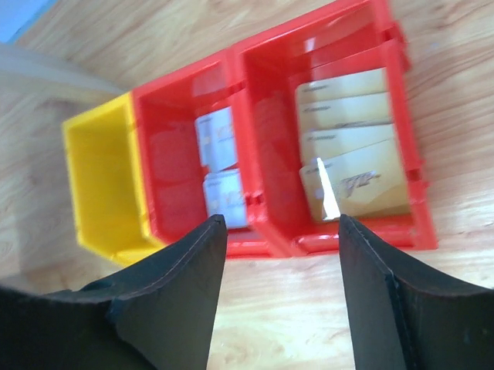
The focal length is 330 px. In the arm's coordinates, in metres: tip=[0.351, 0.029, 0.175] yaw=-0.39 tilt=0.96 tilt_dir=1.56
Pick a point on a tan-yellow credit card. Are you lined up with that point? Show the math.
Tan-yellow credit card: pixel (363, 176)
Spot straight below the gripper: (360, 202)
Gap right in the image: about 0.003 m
Gap up in the image: about 0.022 m
Image right, in the arm's axes = (cos(yaw), sin(yaw)) = (cos(-0.39), sin(-0.39)) = (0.925, -0.380)
Image up, in the arm's axes = (-sin(yaw), cos(yaw)) = (0.380, 0.925)
Move = gap right * image right + gap up * image up = 0.003 * (0.925, -0.380) + 0.022 * (0.380, 0.925) = (0.011, 0.019) m
Goal = tip + move = (0.351, 0.029) + (0.011, 0.019) = (0.362, 0.048) m
Length of the move = sqrt(0.011^2 + 0.019^2) = 0.022 m
Lined up (within 0.02 m)? 0.022 >= 0.02, so no
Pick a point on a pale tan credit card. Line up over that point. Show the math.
Pale tan credit card: pixel (343, 112)
Spot straight below the gripper: (360, 202)
Gap right in the image: about -0.015 m
Gap up in the image: about 0.079 m
Image right, in the arm's axes = (cos(yaw), sin(yaw)) = (cos(-0.39), sin(-0.39)) = (0.925, -0.380)
Image up, in the arm's axes = (-sin(yaw), cos(yaw)) = (0.380, 0.925)
Move = gap right * image right + gap up * image up = -0.015 * (0.925, -0.380) + 0.079 * (0.380, 0.925) = (0.016, 0.079) m
Goal = tip + move = (0.351, 0.029) + (0.016, 0.079) = (0.367, 0.108) m
Length of the move = sqrt(0.016^2 + 0.079^2) = 0.081 m
Lined up already (within 0.02 m)? 0.081 >= 0.02, so no
